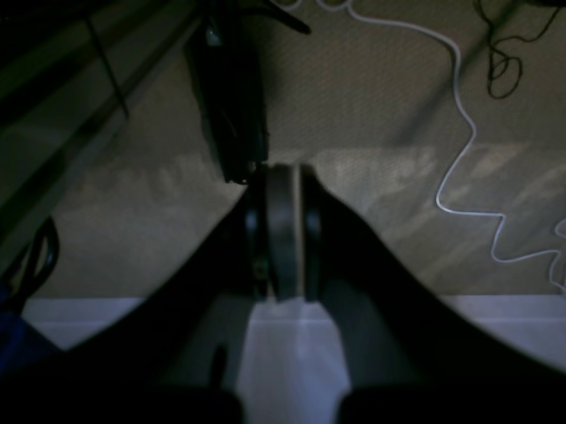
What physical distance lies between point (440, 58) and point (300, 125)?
31.2 cm

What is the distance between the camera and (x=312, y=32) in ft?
1.990

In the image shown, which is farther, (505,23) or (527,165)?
(527,165)

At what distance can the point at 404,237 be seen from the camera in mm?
971

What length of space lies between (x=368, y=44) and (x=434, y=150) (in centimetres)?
30.7

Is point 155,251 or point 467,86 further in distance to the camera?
point 155,251

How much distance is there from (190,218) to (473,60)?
78.1 centimetres

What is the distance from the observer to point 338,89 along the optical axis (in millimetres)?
679

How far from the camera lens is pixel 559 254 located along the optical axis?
1020 mm

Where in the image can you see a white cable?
(464, 148)

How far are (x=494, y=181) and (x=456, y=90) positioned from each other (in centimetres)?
30.5

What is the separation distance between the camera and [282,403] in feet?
3.571

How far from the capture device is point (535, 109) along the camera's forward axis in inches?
27.21

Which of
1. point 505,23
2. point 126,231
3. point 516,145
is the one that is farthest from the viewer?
point 126,231

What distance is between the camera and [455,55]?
62.1cm

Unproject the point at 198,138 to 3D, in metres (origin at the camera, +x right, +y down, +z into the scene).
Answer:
(-0.196, -0.172, 0.761)

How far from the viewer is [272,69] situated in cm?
65.1

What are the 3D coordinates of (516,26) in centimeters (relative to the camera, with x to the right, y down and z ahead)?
(43.5, -34.6, 58.1)
